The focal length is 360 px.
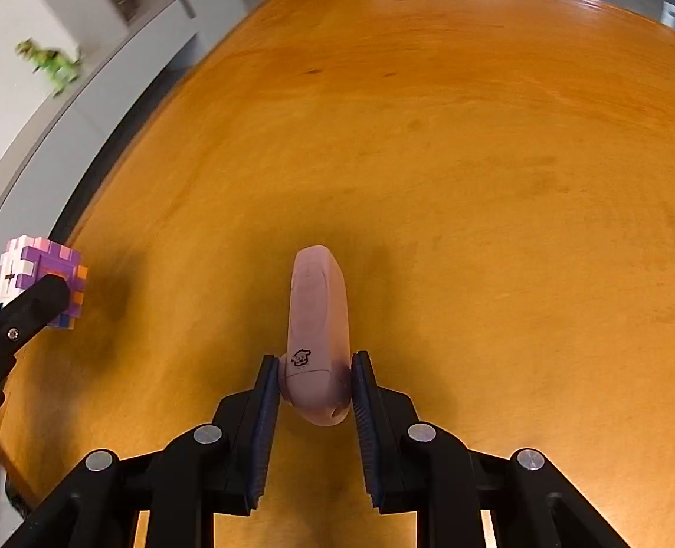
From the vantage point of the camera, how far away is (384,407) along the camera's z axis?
0.288 feet

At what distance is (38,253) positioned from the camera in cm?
11.7

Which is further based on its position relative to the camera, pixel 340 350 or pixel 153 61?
pixel 153 61

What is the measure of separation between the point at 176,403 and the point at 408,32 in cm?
37.5

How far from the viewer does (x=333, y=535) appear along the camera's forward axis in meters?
0.135

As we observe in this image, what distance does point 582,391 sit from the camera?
0.138 metres

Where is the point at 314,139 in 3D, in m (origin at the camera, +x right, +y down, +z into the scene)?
(-0.016, -0.097, 0.249)

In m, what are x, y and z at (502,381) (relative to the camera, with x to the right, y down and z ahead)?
(0.078, 0.050, 0.151)

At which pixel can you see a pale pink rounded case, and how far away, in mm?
(319, 327), 111 mm

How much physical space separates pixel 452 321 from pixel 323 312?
0.273 feet

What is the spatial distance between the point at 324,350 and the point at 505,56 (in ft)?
1.007

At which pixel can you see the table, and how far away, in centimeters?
(493, 173), 20.3 centimeters

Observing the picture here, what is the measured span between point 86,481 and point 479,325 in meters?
0.167

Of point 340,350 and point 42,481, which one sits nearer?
point 340,350

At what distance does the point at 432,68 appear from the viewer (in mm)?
264

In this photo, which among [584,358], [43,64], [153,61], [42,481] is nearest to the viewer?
[584,358]

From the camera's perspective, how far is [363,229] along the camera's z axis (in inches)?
8.05

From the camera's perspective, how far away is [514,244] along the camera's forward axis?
0.180 m

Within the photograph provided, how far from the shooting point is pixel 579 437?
5.09 inches
